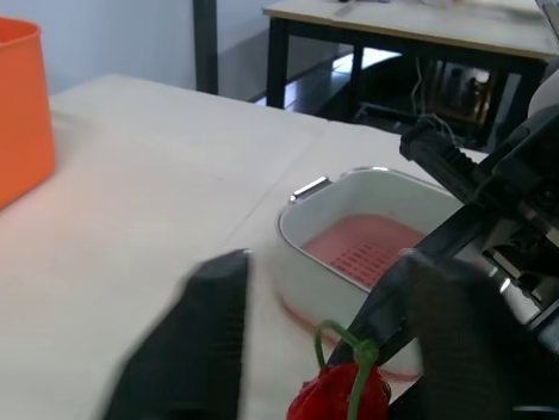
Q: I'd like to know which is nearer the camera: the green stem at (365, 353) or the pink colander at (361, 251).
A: the green stem
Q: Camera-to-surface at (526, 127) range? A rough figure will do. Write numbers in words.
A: twelve centimetres
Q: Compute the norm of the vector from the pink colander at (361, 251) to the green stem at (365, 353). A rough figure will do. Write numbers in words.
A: twenty-eight centimetres
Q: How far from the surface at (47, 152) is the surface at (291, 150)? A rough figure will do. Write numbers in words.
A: twenty-eight centimetres
